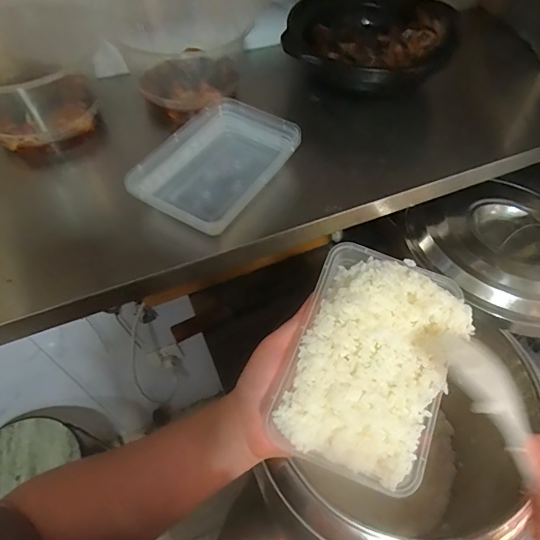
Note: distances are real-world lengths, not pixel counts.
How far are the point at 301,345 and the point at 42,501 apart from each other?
0.239 m

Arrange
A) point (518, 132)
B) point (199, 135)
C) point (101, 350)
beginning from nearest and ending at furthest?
point (199, 135), point (518, 132), point (101, 350)

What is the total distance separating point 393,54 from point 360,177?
160mm

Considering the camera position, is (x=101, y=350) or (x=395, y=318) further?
(x=101, y=350)

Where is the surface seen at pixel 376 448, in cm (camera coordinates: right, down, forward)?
(7.3, 12.2, 27.1)

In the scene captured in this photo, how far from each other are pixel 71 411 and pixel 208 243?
0.876 meters

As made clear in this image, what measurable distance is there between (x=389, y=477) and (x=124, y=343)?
0.921 meters

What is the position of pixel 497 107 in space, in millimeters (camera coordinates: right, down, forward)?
(439, -311, 795)

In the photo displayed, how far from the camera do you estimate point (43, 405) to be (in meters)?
1.112

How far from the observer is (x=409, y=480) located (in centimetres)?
26.0

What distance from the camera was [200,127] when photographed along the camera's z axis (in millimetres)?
472

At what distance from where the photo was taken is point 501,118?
800 mm

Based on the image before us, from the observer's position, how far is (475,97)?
794 mm

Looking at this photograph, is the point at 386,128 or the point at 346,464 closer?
the point at 346,464

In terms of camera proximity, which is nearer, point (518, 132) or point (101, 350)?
point (518, 132)

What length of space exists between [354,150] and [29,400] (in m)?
1.026

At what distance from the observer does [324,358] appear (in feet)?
0.958

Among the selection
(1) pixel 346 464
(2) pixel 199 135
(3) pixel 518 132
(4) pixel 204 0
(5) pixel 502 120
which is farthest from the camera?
(5) pixel 502 120

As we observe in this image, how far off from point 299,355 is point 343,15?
0.478 m

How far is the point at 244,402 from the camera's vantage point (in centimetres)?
30.9

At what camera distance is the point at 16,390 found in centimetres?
102.8

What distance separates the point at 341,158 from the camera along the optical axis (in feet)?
1.946

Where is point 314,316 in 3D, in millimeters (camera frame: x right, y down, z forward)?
(35, 37, 314)
